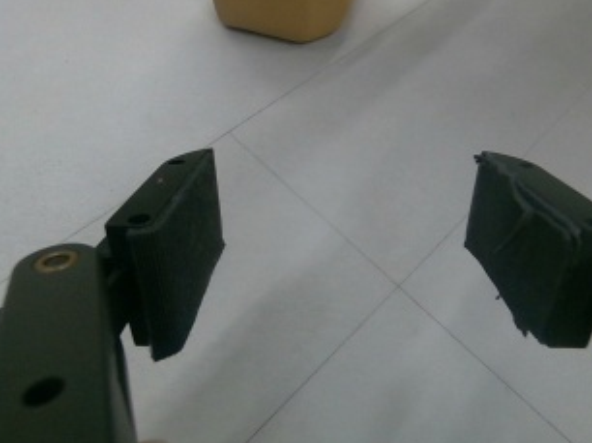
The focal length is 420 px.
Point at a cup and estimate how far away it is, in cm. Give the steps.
Pixel: (287, 10)
Opposite edges: (217, 16), (347, 16)
Span in the image = 347 - 217 = 130 px
Physical span ≈ 6.1 cm
Distance = focal length * physical span / span in the image = 420 * 6.1 / 130 = 19.7 cm
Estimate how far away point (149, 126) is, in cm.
17.4
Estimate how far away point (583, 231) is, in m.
0.07
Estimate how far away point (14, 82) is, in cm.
18.2
